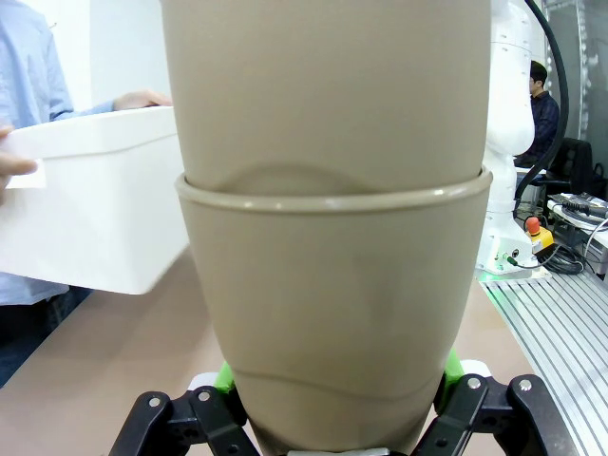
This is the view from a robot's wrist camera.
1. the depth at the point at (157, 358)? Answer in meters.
0.351
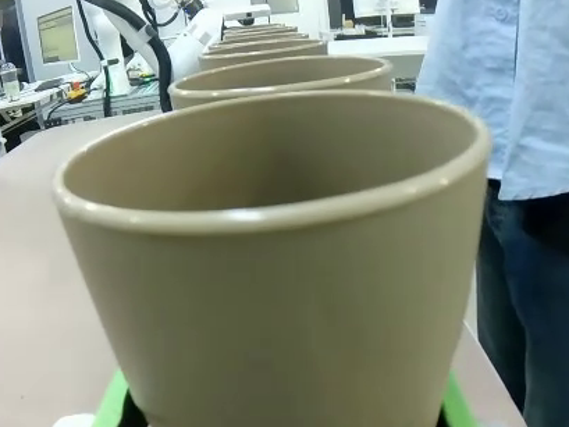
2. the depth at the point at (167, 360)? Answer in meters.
0.071
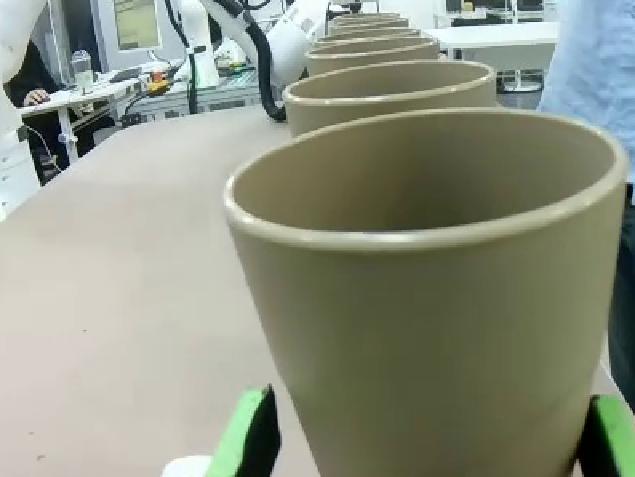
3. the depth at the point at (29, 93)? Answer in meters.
2.812
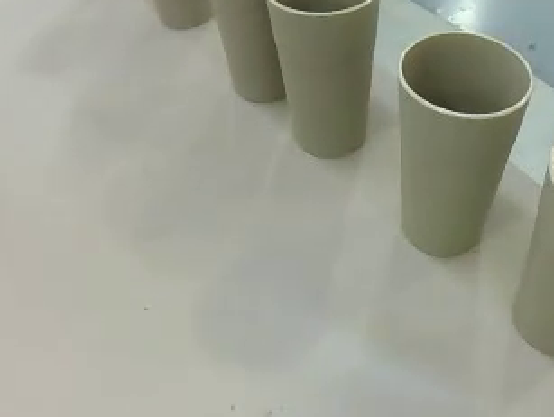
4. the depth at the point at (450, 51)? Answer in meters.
0.427
